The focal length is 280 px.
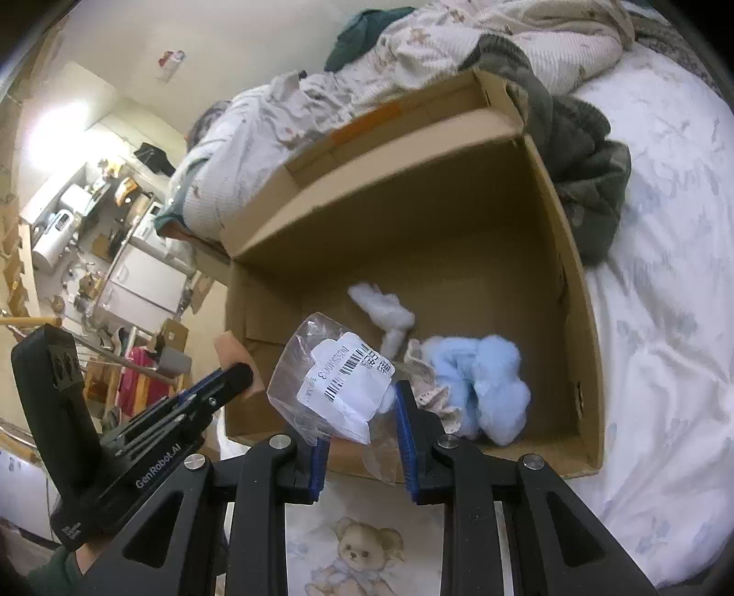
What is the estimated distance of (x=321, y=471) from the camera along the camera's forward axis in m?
0.078

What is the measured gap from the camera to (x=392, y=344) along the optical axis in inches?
9.64

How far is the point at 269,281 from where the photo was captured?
300 millimetres

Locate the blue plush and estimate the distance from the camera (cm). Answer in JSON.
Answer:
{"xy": [477, 381], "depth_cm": 15.5}

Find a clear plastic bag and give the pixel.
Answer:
(340, 381)

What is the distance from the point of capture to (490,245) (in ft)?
0.726

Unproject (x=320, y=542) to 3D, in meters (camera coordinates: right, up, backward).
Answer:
(-0.045, -0.228, -0.216)

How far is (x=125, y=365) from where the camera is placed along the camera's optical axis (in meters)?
1.064

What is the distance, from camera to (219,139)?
25.07 inches

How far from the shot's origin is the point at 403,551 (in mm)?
176

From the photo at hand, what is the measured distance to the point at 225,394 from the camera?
15.7 cm

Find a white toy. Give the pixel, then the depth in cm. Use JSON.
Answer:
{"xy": [388, 312], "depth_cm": 23.6}

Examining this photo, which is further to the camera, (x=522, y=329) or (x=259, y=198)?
(x=259, y=198)

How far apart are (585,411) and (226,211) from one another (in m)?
0.575

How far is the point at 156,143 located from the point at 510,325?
3.786 meters

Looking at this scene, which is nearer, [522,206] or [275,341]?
[522,206]

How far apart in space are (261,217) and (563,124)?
1.105 ft

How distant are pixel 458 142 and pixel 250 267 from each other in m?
0.232

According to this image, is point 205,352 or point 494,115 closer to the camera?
point 494,115

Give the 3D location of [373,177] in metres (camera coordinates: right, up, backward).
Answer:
(0.006, 0.097, -0.178)
